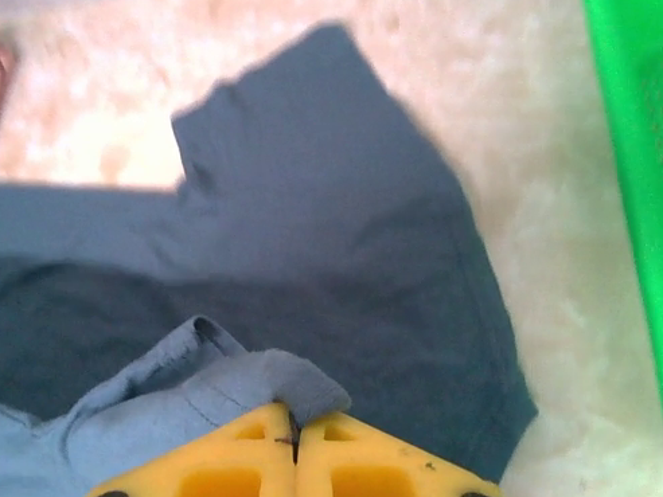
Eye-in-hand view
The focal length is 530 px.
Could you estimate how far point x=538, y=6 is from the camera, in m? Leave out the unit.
0.413
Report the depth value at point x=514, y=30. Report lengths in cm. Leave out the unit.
41.2
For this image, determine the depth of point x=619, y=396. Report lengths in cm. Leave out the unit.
31.3
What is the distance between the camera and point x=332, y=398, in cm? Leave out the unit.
8.8
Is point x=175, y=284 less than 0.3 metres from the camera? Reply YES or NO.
NO
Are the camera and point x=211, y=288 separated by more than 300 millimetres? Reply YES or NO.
YES
